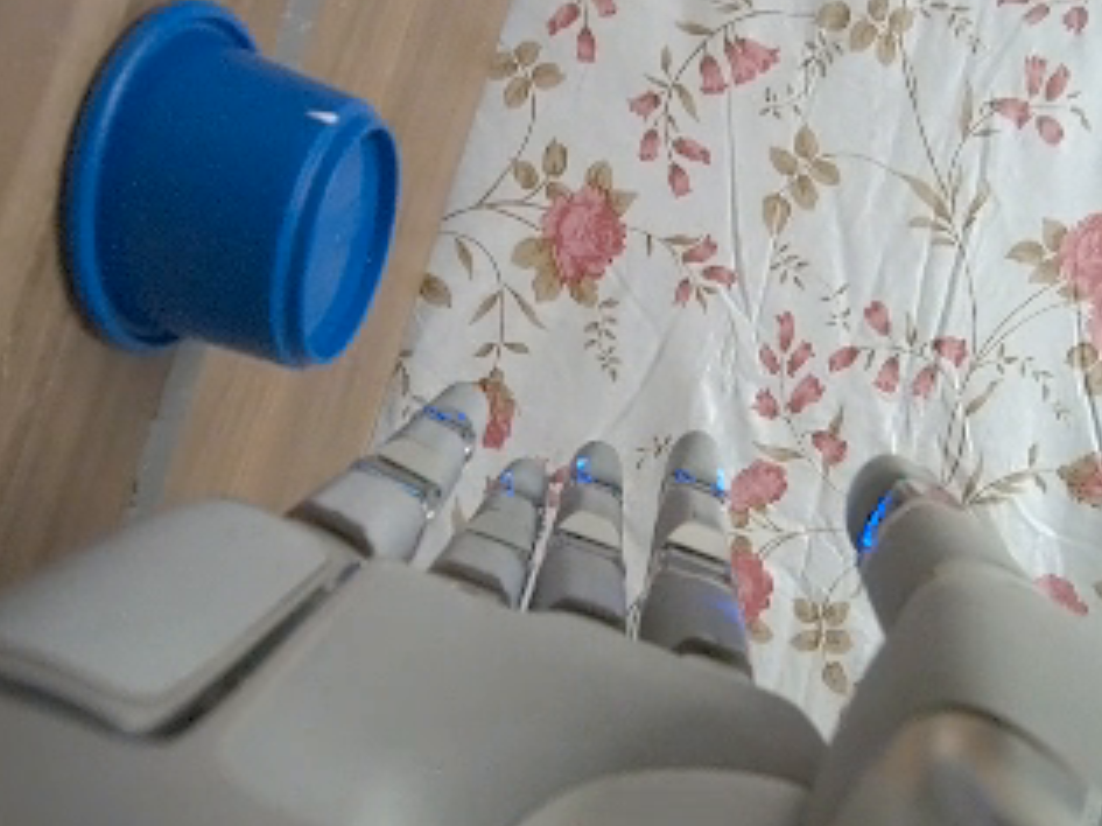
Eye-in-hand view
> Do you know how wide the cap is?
3.1 inches
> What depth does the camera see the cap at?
6.6 inches
